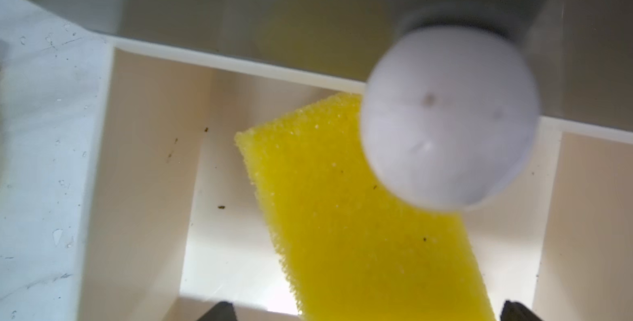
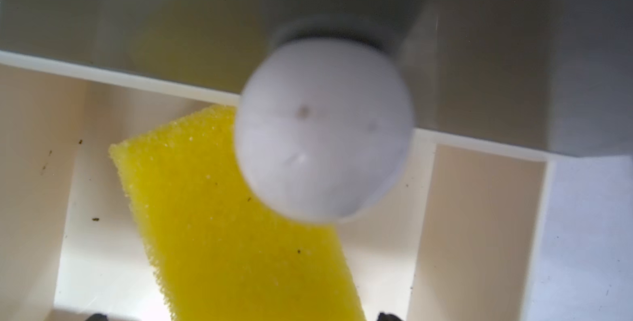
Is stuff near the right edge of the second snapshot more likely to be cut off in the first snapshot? yes
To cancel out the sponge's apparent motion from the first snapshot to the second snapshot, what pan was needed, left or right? left
